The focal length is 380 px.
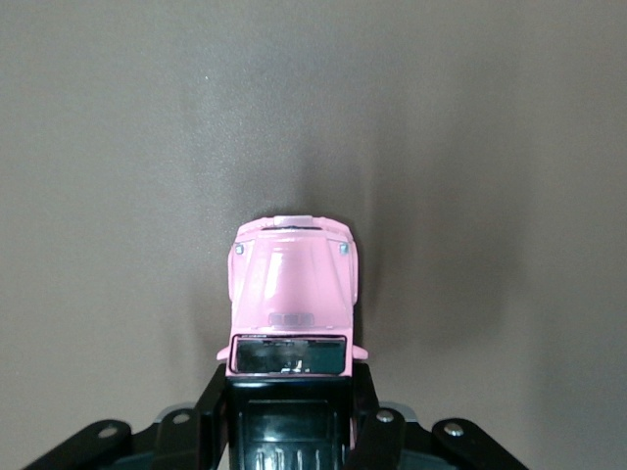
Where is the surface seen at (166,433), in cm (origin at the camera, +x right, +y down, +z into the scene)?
(-4.3, 5.5, 10.7)

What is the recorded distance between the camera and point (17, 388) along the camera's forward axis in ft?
0.57

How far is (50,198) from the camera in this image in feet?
0.53

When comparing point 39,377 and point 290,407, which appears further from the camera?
point 39,377

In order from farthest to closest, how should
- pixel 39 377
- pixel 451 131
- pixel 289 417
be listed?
pixel 39 377 → pixel 451 131 → pixel 289 417

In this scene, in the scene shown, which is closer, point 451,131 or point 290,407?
point 290,407

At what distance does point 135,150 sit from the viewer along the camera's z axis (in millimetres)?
159

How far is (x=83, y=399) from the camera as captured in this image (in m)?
0.18

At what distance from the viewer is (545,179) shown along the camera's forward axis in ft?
0.52

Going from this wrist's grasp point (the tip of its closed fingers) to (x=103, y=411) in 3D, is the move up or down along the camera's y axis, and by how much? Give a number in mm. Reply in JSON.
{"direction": "down", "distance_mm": 19}

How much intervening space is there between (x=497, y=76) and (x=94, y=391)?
224mm

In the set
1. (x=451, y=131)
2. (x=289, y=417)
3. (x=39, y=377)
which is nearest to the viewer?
(x=289, y=417)

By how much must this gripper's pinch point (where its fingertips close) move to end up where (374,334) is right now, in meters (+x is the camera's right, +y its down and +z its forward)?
(0.037, -0.019, 0.007)

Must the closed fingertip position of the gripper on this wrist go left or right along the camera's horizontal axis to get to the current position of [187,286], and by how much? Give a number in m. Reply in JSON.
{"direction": "left", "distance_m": 0.047}

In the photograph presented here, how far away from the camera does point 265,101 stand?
0.16 meters

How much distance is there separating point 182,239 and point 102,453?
8.5 centimetres

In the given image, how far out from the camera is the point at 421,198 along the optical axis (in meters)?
0.16

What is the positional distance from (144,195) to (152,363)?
77mm

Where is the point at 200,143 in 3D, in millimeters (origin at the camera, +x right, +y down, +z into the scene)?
(-49, -40, 158)

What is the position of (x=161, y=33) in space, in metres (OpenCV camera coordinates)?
(-0.063, -0.083, 0.153)

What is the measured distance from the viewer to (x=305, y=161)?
159 millimetres

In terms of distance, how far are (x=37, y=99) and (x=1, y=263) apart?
7.2 centimetres

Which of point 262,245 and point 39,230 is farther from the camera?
point 39,230

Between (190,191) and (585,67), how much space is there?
170 millimetres

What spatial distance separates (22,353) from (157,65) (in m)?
0.14

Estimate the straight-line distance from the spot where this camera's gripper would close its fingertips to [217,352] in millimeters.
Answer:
37

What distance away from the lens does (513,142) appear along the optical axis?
0.15 m
